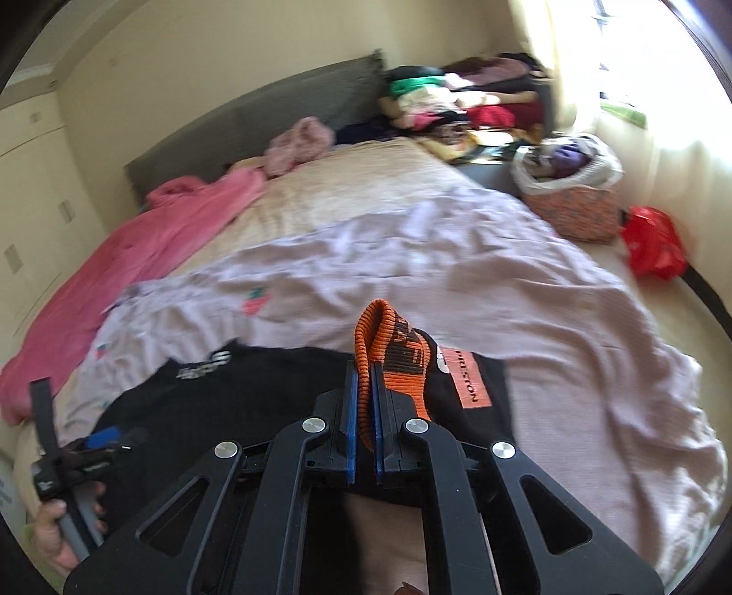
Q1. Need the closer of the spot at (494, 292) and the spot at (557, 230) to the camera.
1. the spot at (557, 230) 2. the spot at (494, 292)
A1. 2

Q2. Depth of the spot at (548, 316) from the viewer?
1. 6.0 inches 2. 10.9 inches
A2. 2

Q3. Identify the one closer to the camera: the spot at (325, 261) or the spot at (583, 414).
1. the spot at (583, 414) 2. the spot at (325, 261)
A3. 1

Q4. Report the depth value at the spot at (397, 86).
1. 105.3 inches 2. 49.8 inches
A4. 2

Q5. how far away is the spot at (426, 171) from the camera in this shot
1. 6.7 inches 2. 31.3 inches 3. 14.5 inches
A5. 2

